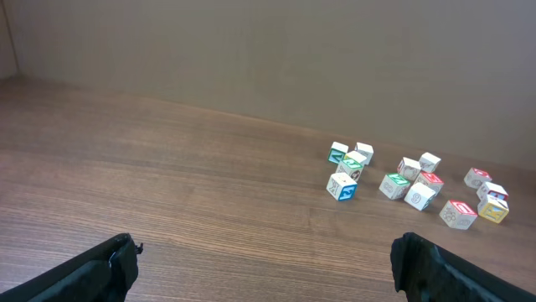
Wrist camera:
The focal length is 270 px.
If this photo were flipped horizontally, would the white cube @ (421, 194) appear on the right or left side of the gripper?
left
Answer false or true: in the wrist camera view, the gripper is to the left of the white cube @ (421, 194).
true
